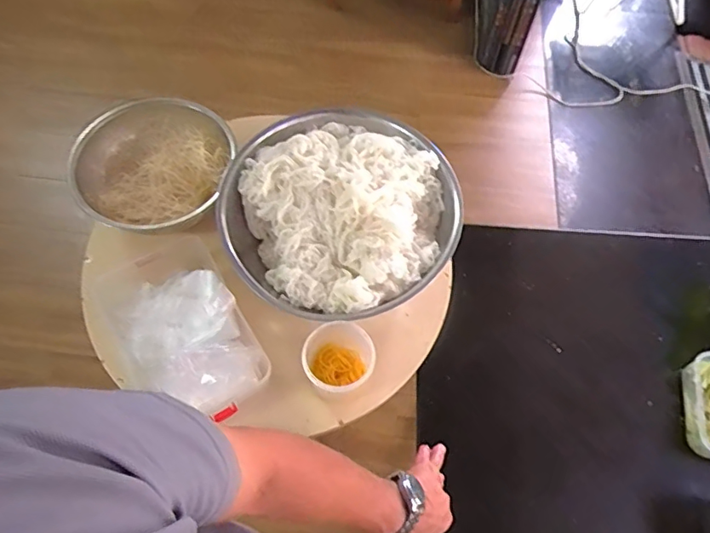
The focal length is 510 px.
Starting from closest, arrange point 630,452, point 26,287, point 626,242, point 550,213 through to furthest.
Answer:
point 630,452
point 626,242
point 26,287
point 550,213

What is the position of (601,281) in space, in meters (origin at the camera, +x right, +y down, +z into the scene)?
(0.399, 0.024, 0.831)

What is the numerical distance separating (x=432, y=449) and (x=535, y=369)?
21.6 cm

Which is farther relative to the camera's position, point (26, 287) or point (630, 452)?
point (26, 287)

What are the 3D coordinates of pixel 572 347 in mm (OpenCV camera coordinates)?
(344, 128, 812)

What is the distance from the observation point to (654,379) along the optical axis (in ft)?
2.580

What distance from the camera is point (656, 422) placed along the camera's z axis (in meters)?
0.761

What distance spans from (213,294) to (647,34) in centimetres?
217.6

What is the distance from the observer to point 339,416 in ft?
2.338

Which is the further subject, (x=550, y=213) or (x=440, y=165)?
(x=550, y=213)

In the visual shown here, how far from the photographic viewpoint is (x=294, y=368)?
72.1 cm

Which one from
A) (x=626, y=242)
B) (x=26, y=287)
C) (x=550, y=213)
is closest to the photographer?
(x=626, y=242)

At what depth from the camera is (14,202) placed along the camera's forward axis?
1542mm

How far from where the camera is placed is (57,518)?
0.694ft

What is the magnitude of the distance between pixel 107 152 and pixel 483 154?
1241mm

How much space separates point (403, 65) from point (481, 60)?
1.000 feet

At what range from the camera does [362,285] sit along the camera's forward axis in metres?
0.700

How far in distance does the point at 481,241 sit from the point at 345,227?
0.881ft

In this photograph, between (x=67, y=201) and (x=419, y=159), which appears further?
(x=67, y=201)

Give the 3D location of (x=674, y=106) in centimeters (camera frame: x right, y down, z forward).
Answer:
(109.9, -54.9, 176.6)

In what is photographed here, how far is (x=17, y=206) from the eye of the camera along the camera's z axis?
60.38 inches

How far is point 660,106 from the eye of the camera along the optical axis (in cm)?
178.9

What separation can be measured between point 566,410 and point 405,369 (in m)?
0.259
